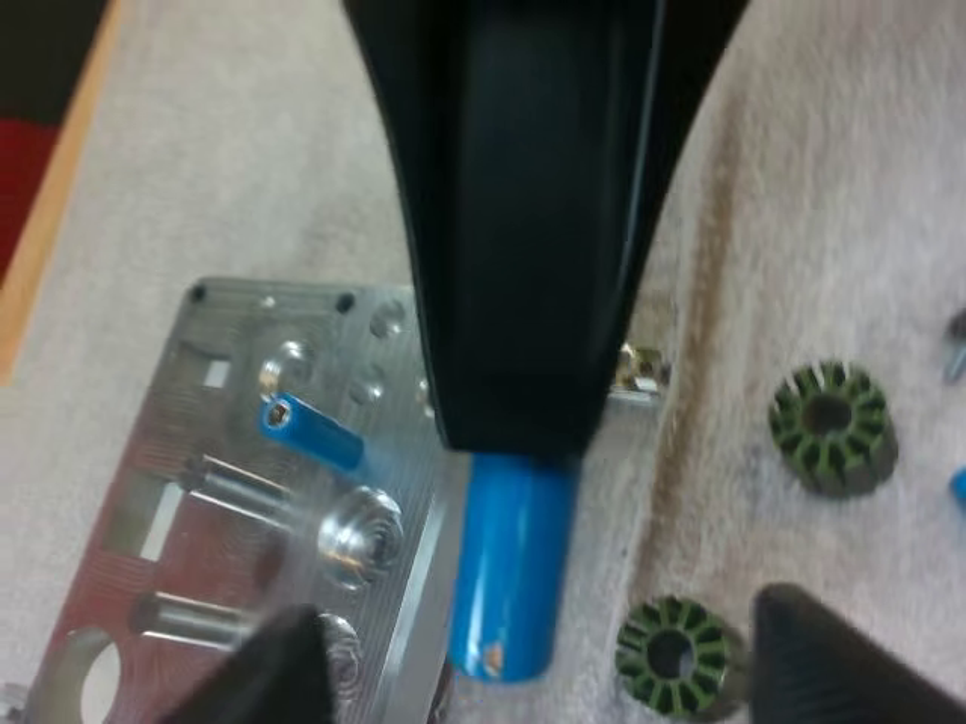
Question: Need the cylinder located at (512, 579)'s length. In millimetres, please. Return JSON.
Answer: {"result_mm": 36}

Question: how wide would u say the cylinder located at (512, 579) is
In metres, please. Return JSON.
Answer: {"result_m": 0.016}

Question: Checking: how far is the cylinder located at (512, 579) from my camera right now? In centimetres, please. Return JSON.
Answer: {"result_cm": 13.9}

